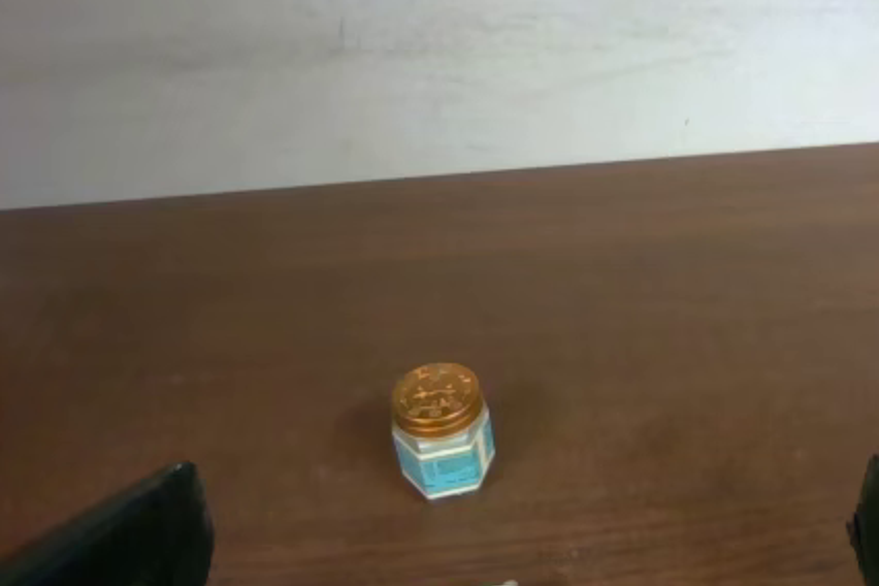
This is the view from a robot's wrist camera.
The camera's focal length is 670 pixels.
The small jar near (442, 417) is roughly 42 millimetres across.
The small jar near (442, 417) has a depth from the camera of 280 millimetres.
